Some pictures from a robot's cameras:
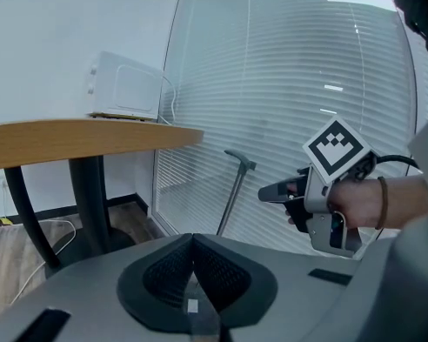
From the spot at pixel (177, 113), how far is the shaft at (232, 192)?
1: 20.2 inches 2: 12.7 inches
1: 20.2 inches

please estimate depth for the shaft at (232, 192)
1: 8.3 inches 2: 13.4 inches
2: 13.4 inches

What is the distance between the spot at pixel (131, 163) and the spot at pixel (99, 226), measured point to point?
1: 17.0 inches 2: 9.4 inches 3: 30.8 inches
3: 30.8 inches

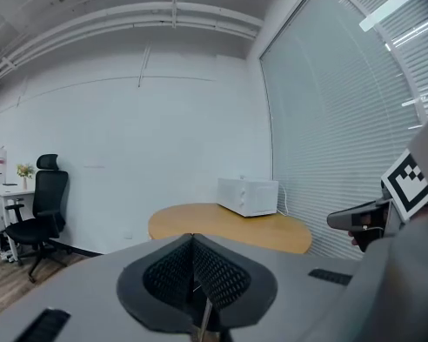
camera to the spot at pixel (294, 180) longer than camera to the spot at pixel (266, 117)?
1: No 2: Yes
1: No

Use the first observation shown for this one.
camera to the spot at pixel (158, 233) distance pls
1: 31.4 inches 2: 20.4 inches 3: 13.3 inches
1: 31.4 inches

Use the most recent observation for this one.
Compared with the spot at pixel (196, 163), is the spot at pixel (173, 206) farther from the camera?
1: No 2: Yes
1: No

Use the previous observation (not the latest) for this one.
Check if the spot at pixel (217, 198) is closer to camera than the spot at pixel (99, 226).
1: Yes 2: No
2: No

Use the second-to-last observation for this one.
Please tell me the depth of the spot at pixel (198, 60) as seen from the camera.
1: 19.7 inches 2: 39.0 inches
1: 19.7 inches

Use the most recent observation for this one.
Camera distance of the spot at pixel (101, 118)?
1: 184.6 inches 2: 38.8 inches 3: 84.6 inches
2: 38.8 inches

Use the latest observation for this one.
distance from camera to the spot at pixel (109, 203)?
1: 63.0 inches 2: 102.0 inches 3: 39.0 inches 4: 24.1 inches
3: 39.0 inches

